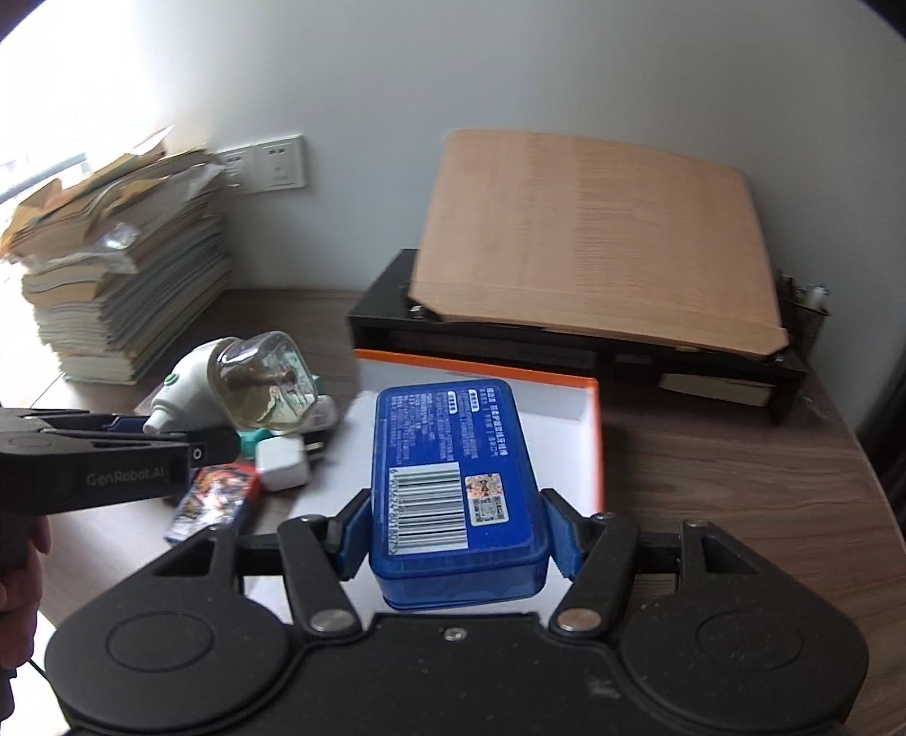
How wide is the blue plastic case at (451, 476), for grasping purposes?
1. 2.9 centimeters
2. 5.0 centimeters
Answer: 2
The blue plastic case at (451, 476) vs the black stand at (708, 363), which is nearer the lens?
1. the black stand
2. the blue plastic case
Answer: 2
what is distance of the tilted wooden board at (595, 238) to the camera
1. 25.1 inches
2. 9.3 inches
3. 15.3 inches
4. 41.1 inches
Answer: 3
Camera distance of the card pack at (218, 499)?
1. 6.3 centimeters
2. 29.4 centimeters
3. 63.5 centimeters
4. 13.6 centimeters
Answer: 2
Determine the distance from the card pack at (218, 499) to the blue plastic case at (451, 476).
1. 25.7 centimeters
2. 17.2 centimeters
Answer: 1
